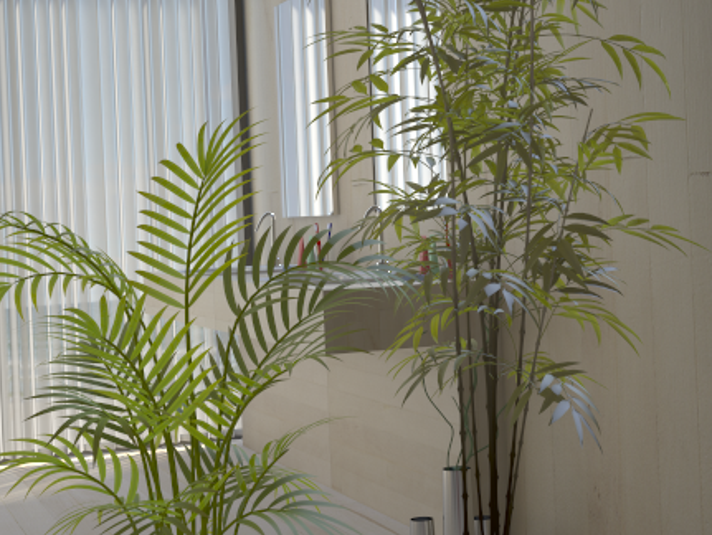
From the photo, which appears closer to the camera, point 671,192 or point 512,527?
point 671,192

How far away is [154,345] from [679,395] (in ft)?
4.28

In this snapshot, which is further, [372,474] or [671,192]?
[372,474]

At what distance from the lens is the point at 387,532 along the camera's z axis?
4513 mm

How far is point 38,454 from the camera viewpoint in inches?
103

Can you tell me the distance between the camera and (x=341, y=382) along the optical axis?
513cm

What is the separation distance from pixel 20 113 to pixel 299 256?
1.48 metres

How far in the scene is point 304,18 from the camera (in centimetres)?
567

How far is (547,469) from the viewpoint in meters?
3.94

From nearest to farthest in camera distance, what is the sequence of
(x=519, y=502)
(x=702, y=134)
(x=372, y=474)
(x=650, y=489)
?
(x=702, y=134)
(x=650, y=489)
(x=519, y=502)
(x=372, y=474)

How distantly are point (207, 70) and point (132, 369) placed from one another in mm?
4020

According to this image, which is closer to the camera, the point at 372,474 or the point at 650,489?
the point at 650,489

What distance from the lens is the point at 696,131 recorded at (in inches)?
125

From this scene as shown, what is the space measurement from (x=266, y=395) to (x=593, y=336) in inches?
102

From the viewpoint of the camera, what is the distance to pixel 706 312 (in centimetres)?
316

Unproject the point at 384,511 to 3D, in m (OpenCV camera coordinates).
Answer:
(0.10, 0.79, 4.79)

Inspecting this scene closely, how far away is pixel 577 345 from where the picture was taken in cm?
374

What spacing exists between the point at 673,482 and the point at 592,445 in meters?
0.39

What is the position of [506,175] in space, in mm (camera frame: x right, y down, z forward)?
(309, -188, 2980)

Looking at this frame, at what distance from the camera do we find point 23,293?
6176 millimetres

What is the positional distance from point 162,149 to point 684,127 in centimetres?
351

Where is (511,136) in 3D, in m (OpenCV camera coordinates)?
(0.31, -0.26, 2.89)

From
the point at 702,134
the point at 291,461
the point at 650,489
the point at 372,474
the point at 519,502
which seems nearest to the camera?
the point at 702,134
